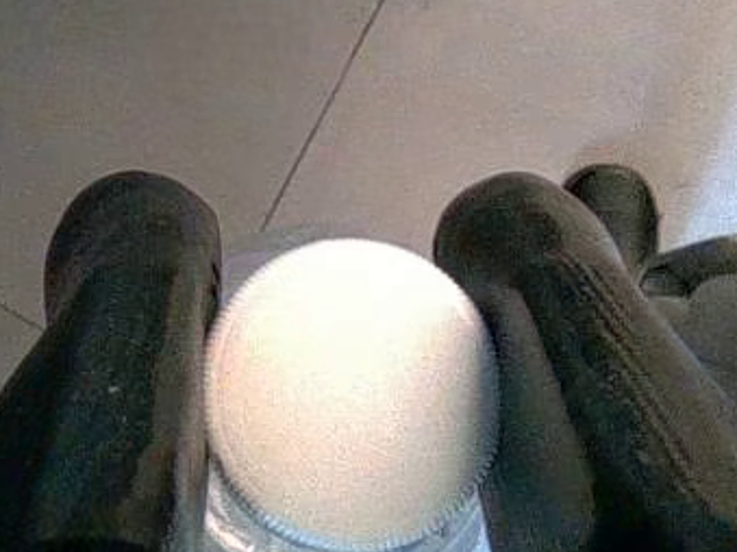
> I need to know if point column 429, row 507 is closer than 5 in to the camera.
Yes.
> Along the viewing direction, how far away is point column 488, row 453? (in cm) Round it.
8 cm.
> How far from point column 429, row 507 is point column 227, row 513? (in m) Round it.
0.02 m.
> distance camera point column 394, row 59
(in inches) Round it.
25 in.
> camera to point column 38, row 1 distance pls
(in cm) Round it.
64 cm.
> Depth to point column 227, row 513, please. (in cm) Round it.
9 cm.
